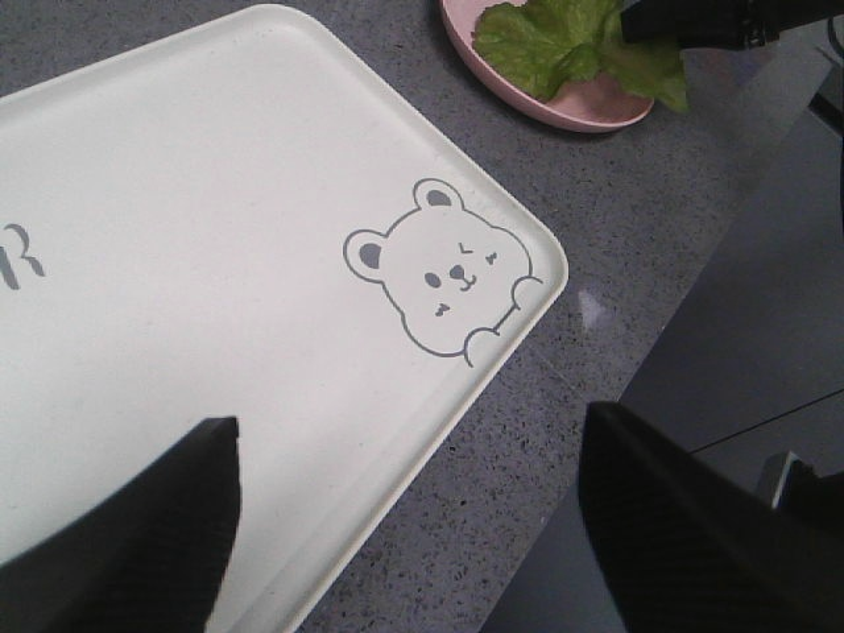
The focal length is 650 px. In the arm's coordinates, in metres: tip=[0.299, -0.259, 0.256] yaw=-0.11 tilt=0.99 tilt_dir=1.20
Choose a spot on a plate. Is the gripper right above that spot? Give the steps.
Plate: at (584, 106)
Spot straight below the gripper: (232, 581)
Offset right in the image ≈ 0.222 m
Offset up in the image ≈ 0.351 m
Image right, in the arm's axes = (cos(yaw), sin(yaw)) = (cos(-0.11), sin(-0.11)) = (0.994, -0.110)
Image up, in the arm's axes = (-sin(yaw), cos(yaw)) = (0.110, 0.994)
Move = offset right × image right + offset up × image up = 0.222 × (0.994, -0.110) + 0.351 × (0.110, 0.994) = (0.259, 0.324) m
Target = tip + move = (0.299, -0.259) + (0.259, 0.324) = (0.558, 0.065) m
Length of the move = √(0.259² + 0.324²) = 0.415 m
Lined up (within 0.02 m)? 0.415 ≥ 0.02, so no
